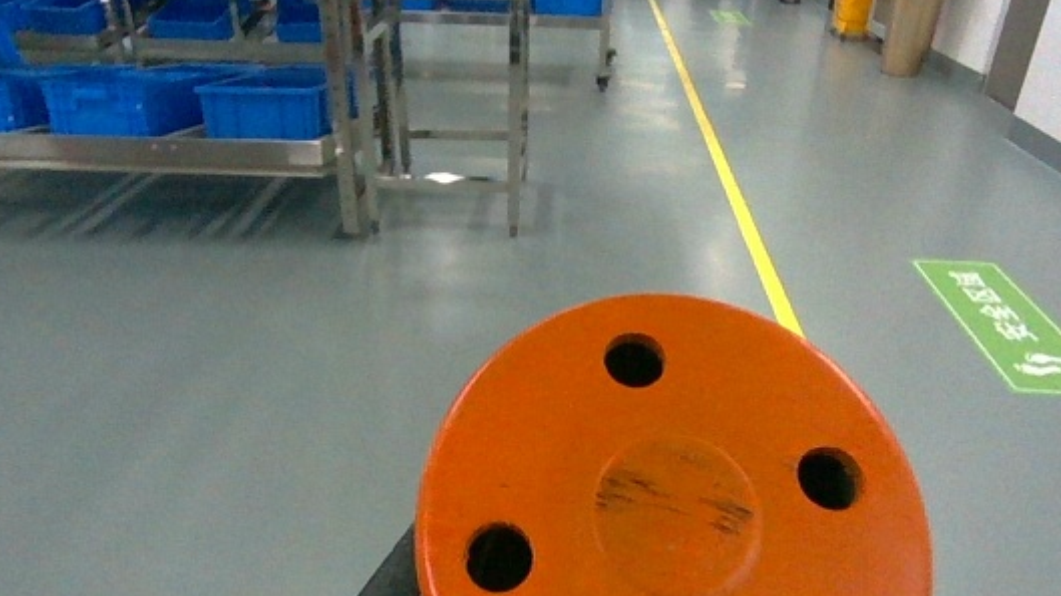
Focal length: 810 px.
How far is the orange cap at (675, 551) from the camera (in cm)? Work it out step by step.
Real span ≈ 4.5 cm
Edge pixels: (418, 551), (929, 551)
Span in pixels = 929 − 418 = 511 px
Distance = focal length × real span / span in pixels = 810 × 4.5 / 511 = 7.1 cm
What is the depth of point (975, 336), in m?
2.177
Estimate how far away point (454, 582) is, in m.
0.066
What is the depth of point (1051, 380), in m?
1.988
